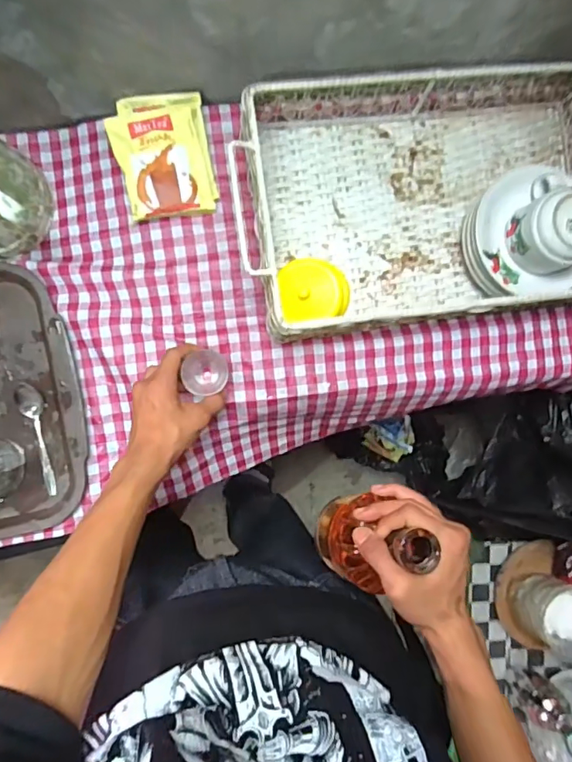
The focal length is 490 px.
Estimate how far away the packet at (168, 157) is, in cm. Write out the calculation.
Edges: (147, 95), (169, 217)
True span ≈ 13.8 cm
Apparent span = √((169 − 147)² + (217 − 95)²) = 124 px
Distance from the camera = focal length × true span / apparent span = 490 × 13.8 / 124 = 54.5 cm
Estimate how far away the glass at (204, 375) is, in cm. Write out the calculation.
Edges: (200, 349), (199, 400)
True span ≈ 5.6 cm
Apparent span = √((200 − 199)² + (400 − 349)²) = 51 px
Distance from the camera = focal length × true span / apparent span = 490 × 5.6 / 51 = 53.8 cm
